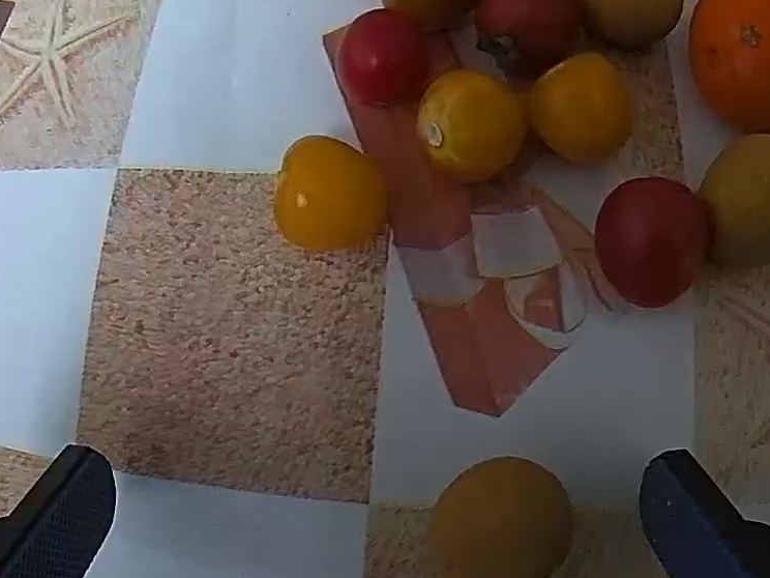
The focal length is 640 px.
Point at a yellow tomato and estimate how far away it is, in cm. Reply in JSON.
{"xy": [331, 194], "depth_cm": 11.5}
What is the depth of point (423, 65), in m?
0.125
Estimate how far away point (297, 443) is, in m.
0.120
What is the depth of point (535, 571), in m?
0.097
